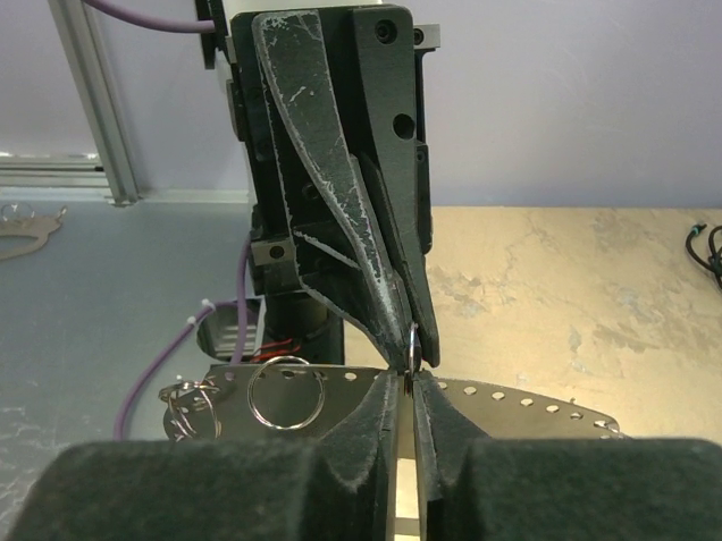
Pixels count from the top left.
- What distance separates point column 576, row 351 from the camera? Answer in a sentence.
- The distance from the camera to point column 576, row 351 is 52.1 centimetres.
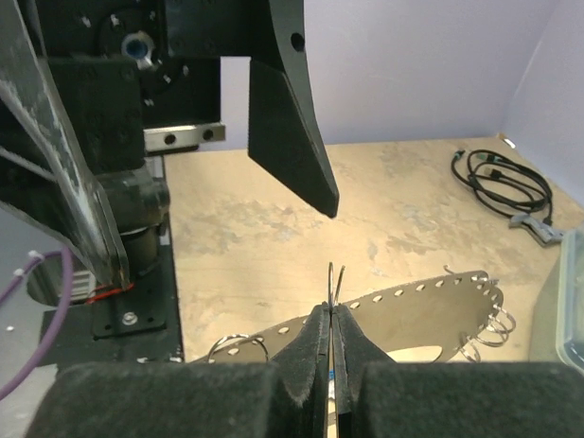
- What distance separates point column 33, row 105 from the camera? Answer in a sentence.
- The distance from the camera to point column 33, row 105 is 12.9 centimetres.
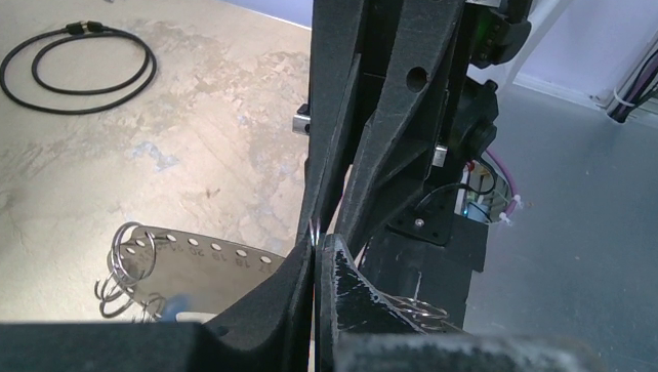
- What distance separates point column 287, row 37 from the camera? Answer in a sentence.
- The distance from the camera to point column 287, row 37 is 70.0 centimetres.
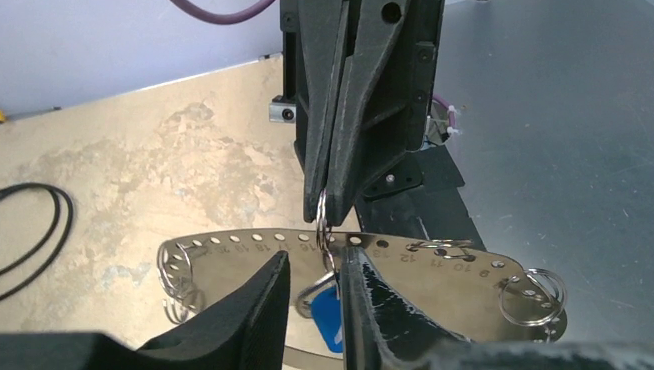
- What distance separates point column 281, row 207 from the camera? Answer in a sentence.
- The distance from the camera to point column 281, row 207 is 50.1 centimetres.
